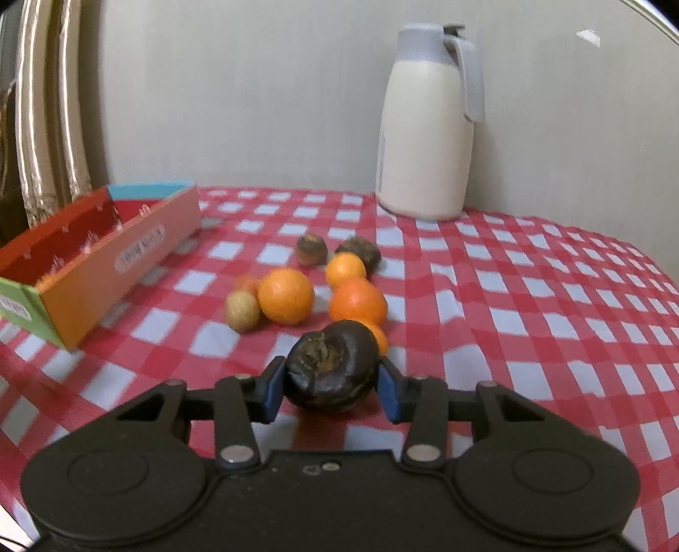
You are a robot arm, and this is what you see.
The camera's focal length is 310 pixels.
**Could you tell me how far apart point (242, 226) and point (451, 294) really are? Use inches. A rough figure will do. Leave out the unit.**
10

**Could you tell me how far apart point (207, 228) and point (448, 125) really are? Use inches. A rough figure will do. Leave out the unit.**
13

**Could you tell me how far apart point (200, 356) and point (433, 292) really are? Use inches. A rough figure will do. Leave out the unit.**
7

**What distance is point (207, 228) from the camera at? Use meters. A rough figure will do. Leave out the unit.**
0.36

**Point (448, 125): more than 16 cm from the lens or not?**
yes

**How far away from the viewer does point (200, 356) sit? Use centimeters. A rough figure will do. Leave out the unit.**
19

